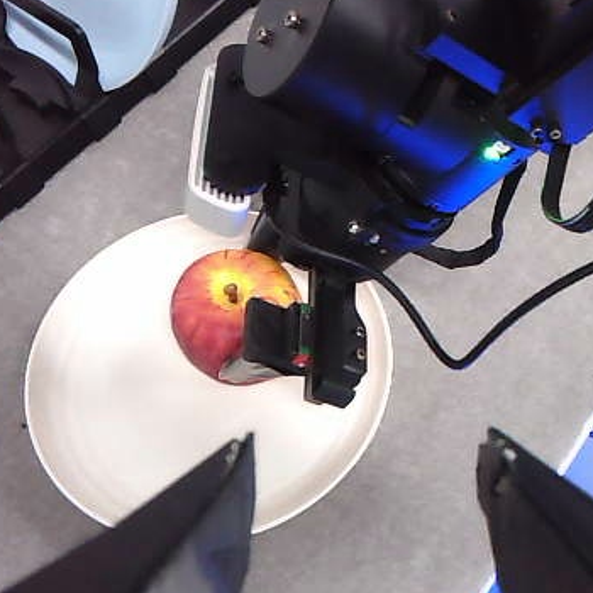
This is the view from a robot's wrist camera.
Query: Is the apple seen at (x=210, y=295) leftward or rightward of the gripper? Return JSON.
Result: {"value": "left"}
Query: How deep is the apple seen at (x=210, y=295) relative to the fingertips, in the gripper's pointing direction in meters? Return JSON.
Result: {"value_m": 0.201}
